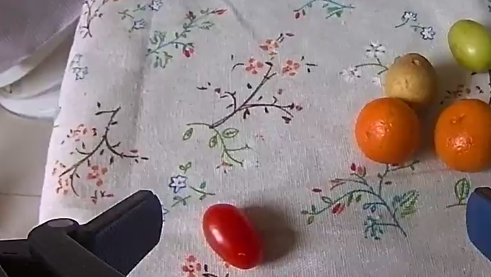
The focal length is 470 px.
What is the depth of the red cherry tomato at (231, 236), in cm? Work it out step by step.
Physical size ≈ 3.1 cm
Opposite edges: (209, 206), (254, 266)
Apparent size = √((254 - 209)² + (266 - 206)²) = 75 px
Depth = focal length · physical size / apparent size = 470 · 3.1 / 75 = 19.4 cm
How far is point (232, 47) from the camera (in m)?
0.262
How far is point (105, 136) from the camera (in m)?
0.228
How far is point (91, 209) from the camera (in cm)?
20.4
